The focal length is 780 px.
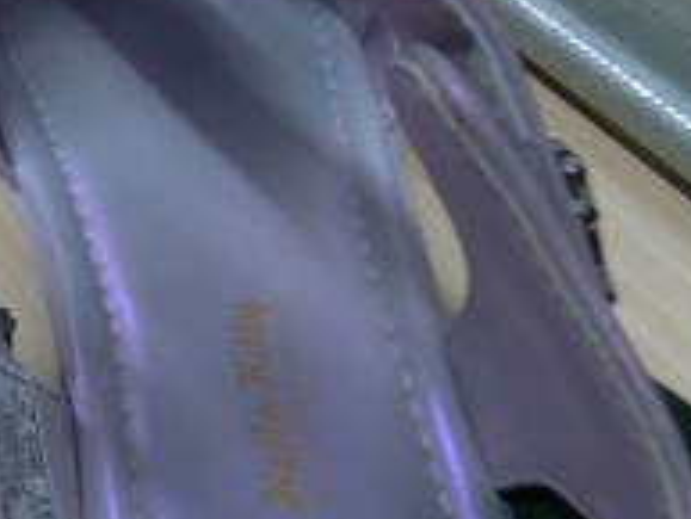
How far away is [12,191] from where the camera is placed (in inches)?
3.68

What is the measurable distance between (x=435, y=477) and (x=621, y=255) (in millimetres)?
64

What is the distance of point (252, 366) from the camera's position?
0.289 ft

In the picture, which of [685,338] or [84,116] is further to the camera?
[685,338]

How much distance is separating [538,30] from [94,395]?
0.106 meters

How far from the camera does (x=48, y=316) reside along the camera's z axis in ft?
0.301

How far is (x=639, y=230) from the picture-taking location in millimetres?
139

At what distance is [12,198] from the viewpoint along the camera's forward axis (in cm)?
9.6

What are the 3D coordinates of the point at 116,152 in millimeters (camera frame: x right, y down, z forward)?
(-28, -14, 95)

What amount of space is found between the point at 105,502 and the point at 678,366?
0.286 ft

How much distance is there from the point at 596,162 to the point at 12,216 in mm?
97

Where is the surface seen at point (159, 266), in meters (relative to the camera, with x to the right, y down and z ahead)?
(-0.022, 0.001, 0.091)

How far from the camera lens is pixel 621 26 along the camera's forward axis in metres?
0.155

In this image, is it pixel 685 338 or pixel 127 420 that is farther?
pixel 685 338

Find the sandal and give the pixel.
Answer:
(263,427)

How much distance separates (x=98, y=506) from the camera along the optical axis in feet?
0.261

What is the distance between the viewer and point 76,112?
0.311ft

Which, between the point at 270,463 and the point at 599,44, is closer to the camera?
the point at 270,463
